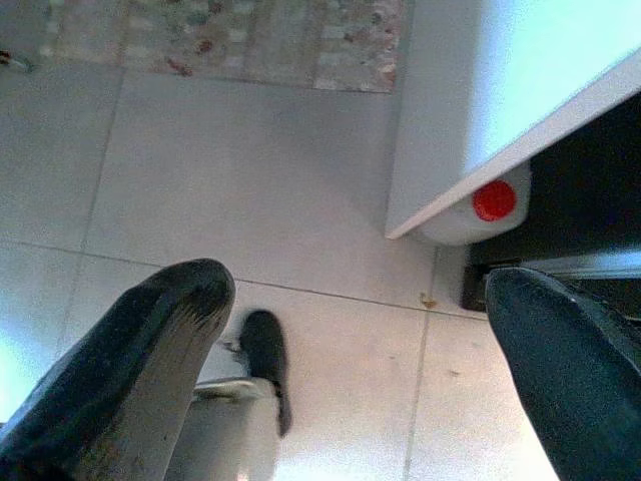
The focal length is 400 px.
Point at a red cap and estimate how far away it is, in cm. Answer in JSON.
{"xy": [493, 200], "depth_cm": 43.7}
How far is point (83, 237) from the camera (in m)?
0.662
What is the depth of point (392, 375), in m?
0.637
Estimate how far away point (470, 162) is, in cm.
25.4
